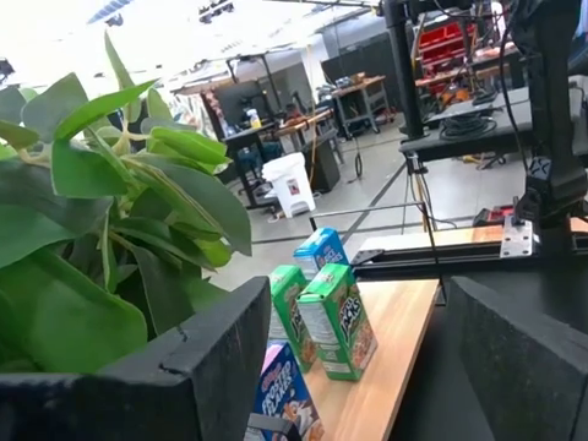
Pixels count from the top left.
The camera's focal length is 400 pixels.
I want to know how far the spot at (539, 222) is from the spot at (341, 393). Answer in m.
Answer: 0.414 m
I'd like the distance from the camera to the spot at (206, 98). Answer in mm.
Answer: 4770 mm
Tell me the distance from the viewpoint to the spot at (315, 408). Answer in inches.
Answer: 16.2 in
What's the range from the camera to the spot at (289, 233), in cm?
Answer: 393.3 cm
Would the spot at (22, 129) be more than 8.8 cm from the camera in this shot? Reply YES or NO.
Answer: YES
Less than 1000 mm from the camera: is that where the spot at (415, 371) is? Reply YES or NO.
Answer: YES
